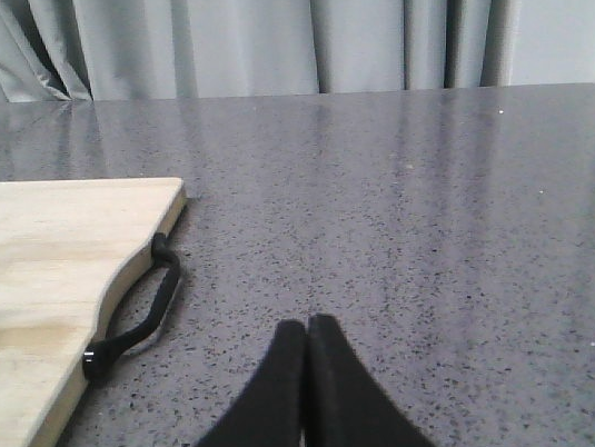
> Relative to the camera, is the surface at x=330, y=385 nearer than the surface at x=524, y=295?
Yes
> At what distance from the camera does the surface at x=8, y=285 appear?
27.8 centimetres or so.
> Tell me the distance from the camera to the surface at x=406, y=389.
Somewhere near 22.2 centimetres.
> Check which of the surface at x=468, y=146 and the surface at x=324, y=209 is farther from the camera.
Farther: the surface at x=468, y=146
> camera to the surface at x=387, y=194 distance pls
Close to 40.4 centimetres.
